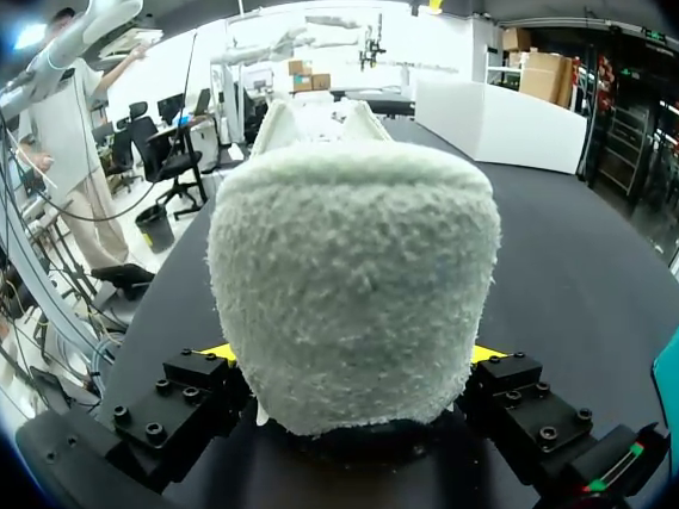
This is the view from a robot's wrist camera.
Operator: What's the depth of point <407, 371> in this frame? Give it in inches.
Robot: 2.0 in
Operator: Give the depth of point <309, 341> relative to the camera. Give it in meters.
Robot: 0.049 m
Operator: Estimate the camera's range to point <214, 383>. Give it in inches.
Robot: 2.5 in
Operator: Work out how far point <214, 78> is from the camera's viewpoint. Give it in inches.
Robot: 56.5 in
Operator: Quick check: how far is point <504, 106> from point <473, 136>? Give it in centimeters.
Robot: 8.3 cm
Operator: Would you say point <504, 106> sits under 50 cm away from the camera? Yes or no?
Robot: Yes
